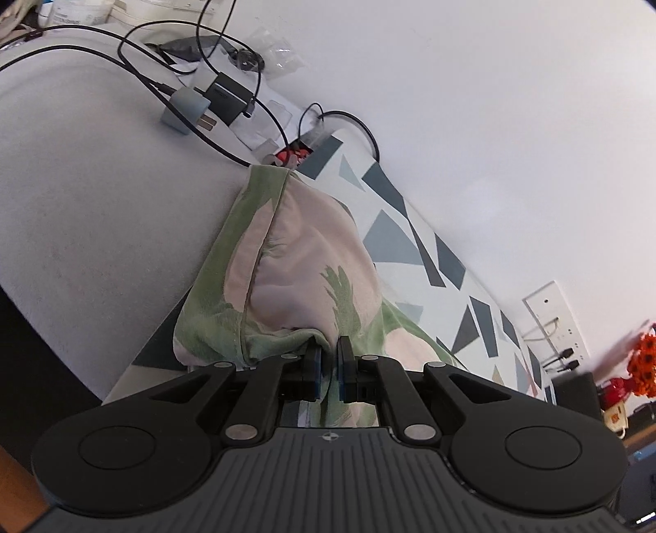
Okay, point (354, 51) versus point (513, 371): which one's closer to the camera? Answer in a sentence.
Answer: Comparing how far point (354, 51) and point (513, 371) are from the camera, the nearer is point (354, 51).
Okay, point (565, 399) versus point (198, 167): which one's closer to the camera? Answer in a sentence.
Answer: Comparing how far point (565, 399) and point (198, 167) are from the camera, the nearer is point (198, 167).
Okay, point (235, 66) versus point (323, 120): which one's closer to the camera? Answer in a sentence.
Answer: Comparing how far point (235, 66) and point (323, 120) are from the camera, the nearer is point (235, 66).
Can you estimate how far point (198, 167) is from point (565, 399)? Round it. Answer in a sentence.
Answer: The segment joining point (565, 399) and point (198, 167) has a length of 110 centimeters.
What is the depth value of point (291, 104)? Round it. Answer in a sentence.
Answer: Point (291, 104) lies at roughly 44 centimeters from the camera.
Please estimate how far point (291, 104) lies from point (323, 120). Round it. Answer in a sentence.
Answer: The distance of point (291, 104) from point (323, 120) is about 6 centimeters.
